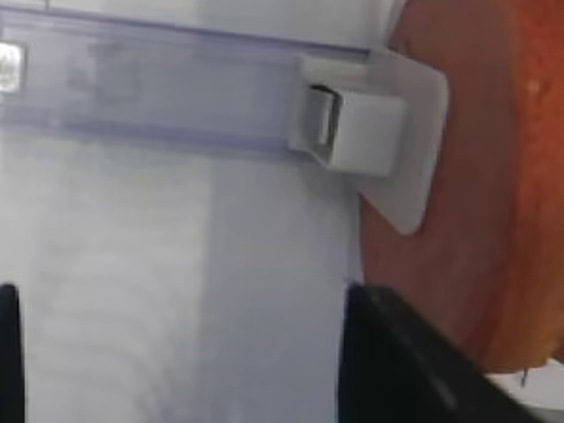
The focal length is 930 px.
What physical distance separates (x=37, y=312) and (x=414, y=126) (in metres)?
0.12

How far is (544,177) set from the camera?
6.97 inches

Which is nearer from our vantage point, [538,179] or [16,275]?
[538,179]

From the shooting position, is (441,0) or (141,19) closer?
(441,0)

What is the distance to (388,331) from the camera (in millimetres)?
105

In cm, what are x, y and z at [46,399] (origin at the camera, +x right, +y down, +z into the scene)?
(-7.0, 5.6, 28.0)

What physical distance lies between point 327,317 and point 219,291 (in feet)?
0.11

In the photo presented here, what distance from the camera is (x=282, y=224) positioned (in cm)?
27.6

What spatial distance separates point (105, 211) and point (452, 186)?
0.346 ft

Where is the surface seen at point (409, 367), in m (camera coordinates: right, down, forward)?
(0.012, 0.015, 0.098)

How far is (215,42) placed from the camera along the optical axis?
0.25 m

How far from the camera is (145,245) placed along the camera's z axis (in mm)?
270

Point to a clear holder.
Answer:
[118,69]

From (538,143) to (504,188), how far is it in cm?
1.1

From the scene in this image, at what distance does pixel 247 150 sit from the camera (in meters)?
0.27

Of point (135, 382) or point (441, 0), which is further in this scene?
point (135, 382)

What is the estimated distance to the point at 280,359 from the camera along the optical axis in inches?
11.43

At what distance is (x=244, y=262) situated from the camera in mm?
277
